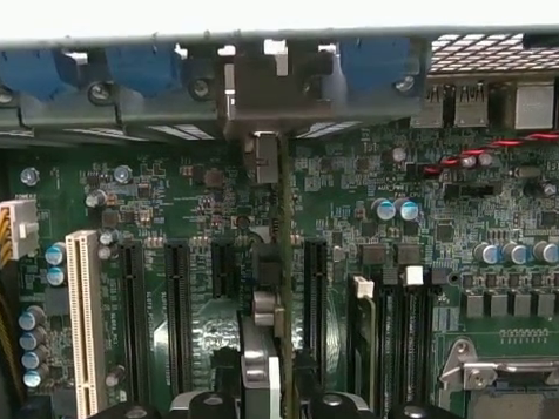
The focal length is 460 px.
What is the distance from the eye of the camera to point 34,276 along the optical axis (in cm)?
20.1

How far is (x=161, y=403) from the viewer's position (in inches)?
8.29

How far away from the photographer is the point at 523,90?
0.180 meters

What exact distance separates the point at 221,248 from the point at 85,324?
68mm

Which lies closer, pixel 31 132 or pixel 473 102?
pixel 31 132

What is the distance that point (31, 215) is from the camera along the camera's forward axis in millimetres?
191

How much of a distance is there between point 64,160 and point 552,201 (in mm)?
217

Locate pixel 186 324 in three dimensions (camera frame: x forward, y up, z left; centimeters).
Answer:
(20.6, -5.2, 4.2)

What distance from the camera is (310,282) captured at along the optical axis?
0.668 ft

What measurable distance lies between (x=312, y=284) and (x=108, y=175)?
10.1 centimetres

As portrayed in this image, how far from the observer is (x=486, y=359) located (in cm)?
21.9

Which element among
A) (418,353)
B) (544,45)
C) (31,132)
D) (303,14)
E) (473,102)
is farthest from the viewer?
(418,353)

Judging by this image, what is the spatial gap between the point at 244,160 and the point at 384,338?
0.333 feet

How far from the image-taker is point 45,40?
0.051 meters

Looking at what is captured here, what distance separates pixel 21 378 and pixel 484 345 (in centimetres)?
21.3

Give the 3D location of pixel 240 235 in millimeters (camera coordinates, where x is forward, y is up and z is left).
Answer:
(205, -12, 18)

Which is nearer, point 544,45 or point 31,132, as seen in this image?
point 544,45

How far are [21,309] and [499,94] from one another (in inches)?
8.88

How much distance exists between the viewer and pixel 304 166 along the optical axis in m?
0.204

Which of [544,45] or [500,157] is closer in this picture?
[544,45]

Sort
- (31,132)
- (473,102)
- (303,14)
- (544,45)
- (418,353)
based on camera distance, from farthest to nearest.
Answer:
(418,353), (473,102), (31,132), (544,45), (303,14)

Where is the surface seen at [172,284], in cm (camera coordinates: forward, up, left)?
(20.2, -3.3, 4.8)

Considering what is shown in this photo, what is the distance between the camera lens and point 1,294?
0.186 m
